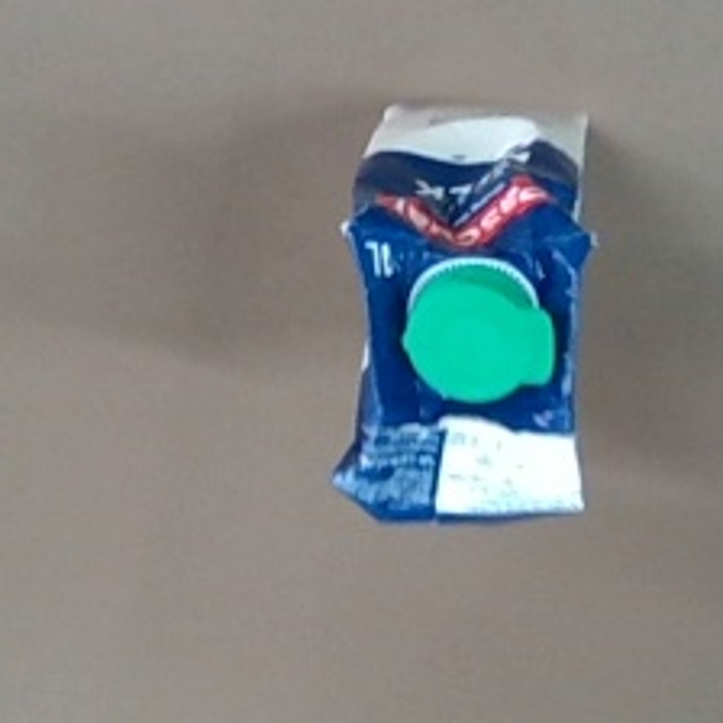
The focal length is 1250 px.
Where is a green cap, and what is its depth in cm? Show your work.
Pixel: (479, 337)
Edge pixels: (408, 330), (553, 330)
Apparent size = 553 − 408 = 145 px
Real size ≈ 3.3 cm
Depth = focal length × real size / apparent size = 1250 × 3.3 / 145 = 28.4 cm
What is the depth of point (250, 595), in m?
0.55
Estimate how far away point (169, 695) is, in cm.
57.0
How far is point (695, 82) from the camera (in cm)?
44.9
